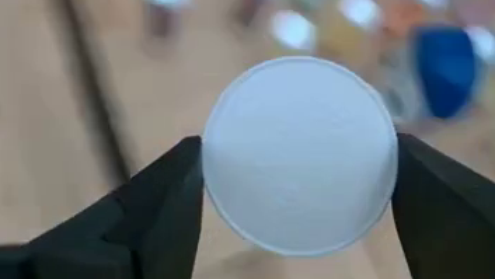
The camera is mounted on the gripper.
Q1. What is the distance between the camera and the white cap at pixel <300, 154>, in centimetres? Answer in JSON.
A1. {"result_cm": 10.0}

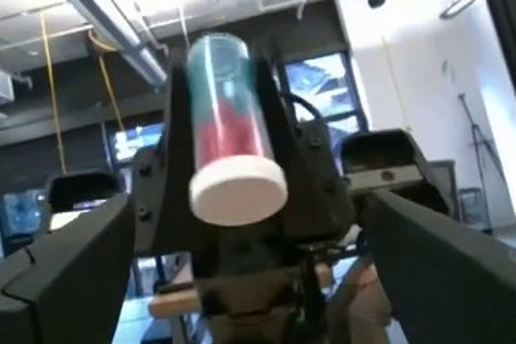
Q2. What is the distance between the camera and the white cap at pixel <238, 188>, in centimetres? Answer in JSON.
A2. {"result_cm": 11.8}

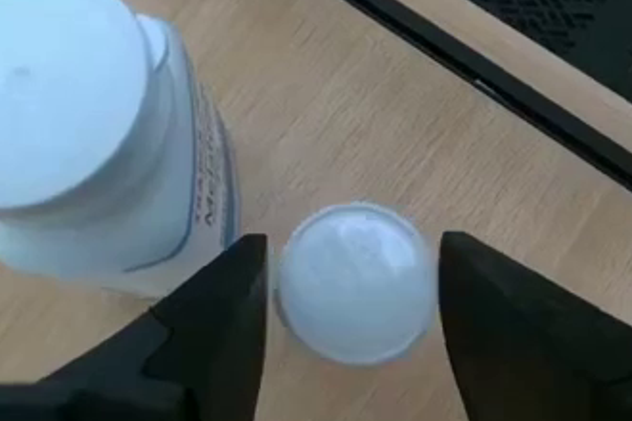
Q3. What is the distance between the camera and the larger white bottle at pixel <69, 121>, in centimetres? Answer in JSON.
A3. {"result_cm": 9.0}

